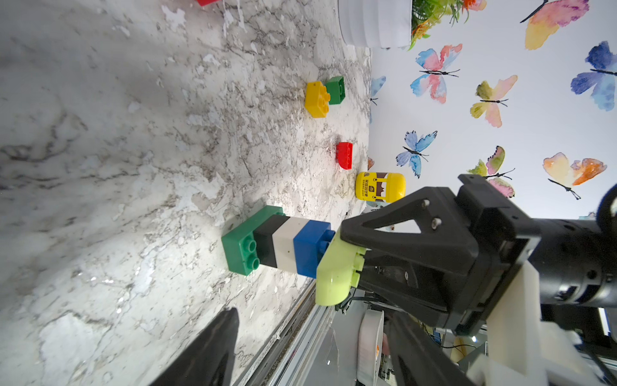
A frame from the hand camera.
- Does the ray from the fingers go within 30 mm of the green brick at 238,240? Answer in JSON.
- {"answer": false}
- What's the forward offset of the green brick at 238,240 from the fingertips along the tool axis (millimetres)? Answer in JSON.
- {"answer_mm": 73}
